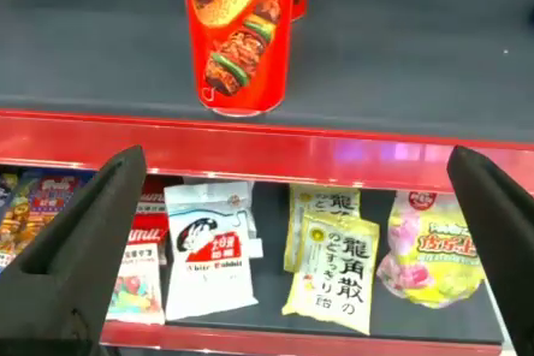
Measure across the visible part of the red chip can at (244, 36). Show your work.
Actual span ≈ 6.0 cm
Edges: (190, 36), (289, 36)
Apparent span = 289 - 190 = 99 px
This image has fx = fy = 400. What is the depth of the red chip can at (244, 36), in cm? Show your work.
Distance from the camera = focal length × actual span / apparent span = 400 × 6.0 / 99 = 24.2 cm
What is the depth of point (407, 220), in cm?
54.9
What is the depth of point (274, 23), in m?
0.23
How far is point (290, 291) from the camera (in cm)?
62.0
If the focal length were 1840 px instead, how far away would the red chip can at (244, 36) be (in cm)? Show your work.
Distance from the camera = focal length × actual span / apparent span = 1840 × 6.0 / 99 = 111.5 cm
